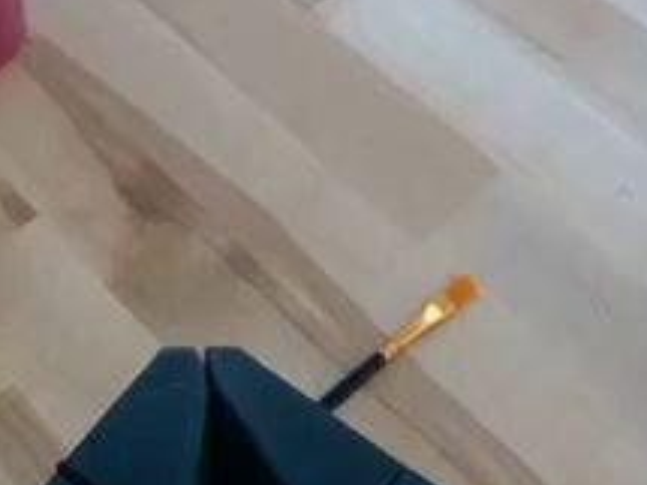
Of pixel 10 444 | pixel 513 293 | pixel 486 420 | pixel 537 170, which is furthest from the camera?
pixel 537 170

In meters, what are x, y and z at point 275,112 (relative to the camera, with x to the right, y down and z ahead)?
(-0.018, -0.047, 0.358)

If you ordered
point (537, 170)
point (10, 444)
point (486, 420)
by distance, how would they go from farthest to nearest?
point (537, 170), point (486, 420), point (10, 444)

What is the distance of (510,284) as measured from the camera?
335 mm

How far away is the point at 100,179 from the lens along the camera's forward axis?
1.107 ft

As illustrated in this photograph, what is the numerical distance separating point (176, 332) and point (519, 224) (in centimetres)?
12.0

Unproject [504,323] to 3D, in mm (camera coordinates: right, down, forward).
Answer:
(55, 26, 328)

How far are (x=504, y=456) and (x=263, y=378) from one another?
0.223 m

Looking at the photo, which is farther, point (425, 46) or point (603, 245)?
point (425, 46)

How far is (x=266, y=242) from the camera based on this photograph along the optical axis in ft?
1.091

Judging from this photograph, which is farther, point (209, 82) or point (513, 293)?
point (209, 82)

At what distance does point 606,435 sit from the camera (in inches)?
12.35

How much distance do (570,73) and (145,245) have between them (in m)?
0.167

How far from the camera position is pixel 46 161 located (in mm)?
339

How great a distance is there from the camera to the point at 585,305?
0.334 metres

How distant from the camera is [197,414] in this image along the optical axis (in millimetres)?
87

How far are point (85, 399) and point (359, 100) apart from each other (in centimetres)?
14.6

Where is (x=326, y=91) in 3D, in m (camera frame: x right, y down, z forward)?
(0.000, -0.055, 0.365)

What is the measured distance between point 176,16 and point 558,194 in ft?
0.502

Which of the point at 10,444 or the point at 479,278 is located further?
the point at 479,278

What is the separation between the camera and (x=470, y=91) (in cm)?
37.0

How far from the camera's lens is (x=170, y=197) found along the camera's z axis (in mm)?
337

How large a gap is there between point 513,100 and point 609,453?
5.05 inches
